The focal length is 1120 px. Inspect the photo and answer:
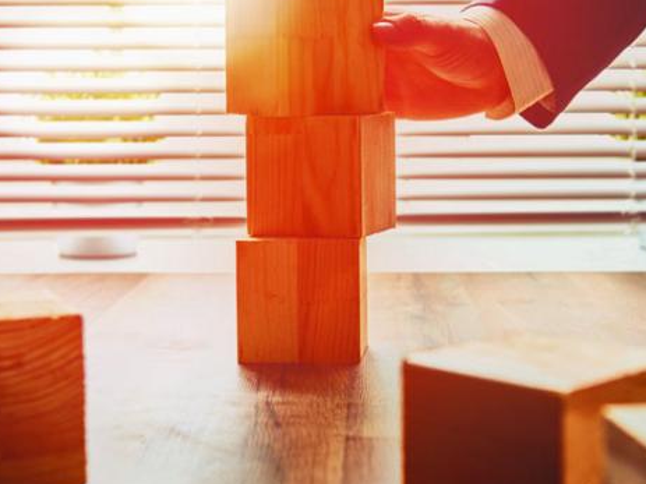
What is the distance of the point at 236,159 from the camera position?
2387 millimetres

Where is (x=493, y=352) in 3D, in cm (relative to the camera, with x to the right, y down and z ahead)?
(11, 7, 72)

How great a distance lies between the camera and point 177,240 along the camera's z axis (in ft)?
7.54

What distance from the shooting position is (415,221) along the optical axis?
7.69ft

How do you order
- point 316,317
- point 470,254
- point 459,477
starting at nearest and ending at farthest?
point 459,477
point 316,317
point 470,254

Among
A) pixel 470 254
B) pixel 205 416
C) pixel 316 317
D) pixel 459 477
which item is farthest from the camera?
pixel 470 254

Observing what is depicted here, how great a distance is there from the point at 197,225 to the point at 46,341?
1.52 metres

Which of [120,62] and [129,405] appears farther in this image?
[120,62]

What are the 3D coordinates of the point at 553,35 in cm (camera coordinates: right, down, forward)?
(30, -27, 144)

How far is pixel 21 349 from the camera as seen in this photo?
830 mm

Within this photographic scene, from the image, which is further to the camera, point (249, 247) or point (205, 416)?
point (249, 247)

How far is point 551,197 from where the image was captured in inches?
92.8

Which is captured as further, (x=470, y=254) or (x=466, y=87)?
(x=470, y=254)

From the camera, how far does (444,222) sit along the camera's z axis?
2358mm

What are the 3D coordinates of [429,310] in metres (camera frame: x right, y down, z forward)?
(0.14, 0.09, 1.52)

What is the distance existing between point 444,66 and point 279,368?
438 millimetres

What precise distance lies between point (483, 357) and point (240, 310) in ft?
1.91

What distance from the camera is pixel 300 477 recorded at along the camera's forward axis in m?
0.85

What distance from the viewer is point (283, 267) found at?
126 centimetres

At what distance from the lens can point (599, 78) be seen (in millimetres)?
2377

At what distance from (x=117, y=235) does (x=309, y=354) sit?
972 mm

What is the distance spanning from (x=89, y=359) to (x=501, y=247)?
1.10m

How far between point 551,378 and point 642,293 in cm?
100
